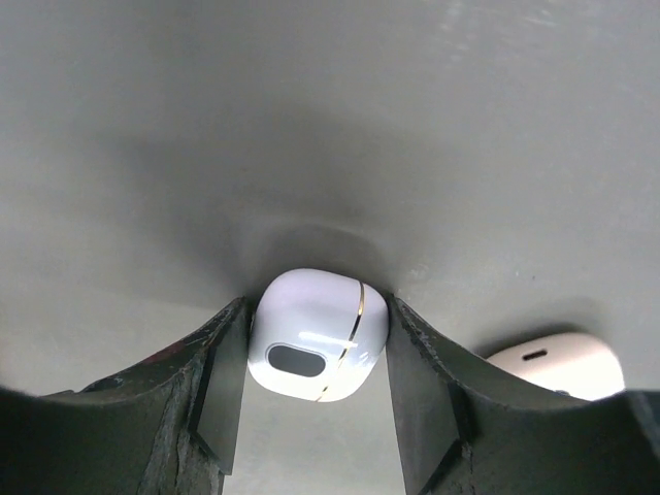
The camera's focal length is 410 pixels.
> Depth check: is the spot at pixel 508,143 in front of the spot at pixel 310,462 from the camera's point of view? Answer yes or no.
Yes.
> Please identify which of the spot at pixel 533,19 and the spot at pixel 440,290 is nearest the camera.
The spot at pixel 533,19.
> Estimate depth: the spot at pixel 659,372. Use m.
0.170 meters.
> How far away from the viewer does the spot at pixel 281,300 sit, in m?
0.129 meters.
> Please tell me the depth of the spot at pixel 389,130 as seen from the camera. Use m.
0.114 meters.
